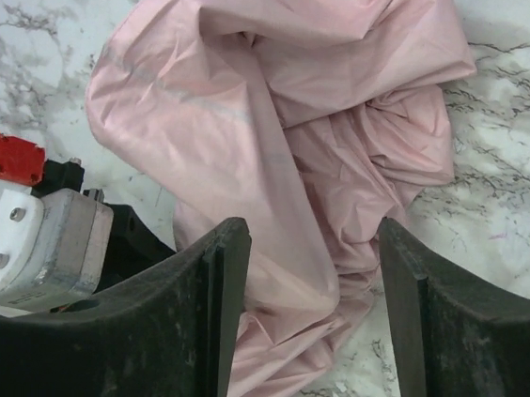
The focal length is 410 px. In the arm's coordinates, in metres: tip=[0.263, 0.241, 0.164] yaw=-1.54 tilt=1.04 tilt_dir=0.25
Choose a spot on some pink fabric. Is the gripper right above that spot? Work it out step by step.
Pink fabric: pixel (264, 96)
Where the gripper would land: (395, 225)
Gap right in the picture ≈ -0.041 m
Gap up in the picture ≈ 0.065 m
Picture right, in the arm's axes = (cos(yaw), sin(yaw)) = (cos(-1.54), sin(-1.54)) = (0.031, -1.000)
Picture up, in the arm's axes = (-sin(yaw), cos(yaw)) = (1.000, 0.031)
Move = gap right × picture right + gap up × picture up = -0.041 × (0.031, -1.000) + 0.065 × (1.000, 0.031) = (0.064, 0.043) m
Target = tip + move = (0.263, 0.241) + (0.064, 0.043) = (0.327, 0.284) m
Length of the move = √(0.064² + 0.043²) = 0.077 m
Lined up (within 0.02 m)? 0.077 ≥ 0.02, so no
